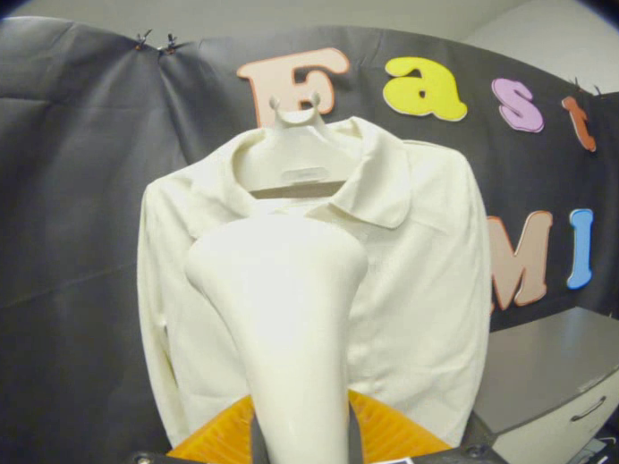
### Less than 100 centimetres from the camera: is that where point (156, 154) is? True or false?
True.

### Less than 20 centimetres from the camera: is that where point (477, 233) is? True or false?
False.

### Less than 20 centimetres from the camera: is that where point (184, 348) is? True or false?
False.

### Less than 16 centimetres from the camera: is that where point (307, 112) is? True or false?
False.

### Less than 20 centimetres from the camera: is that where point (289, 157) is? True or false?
False.

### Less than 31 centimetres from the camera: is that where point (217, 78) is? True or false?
False.

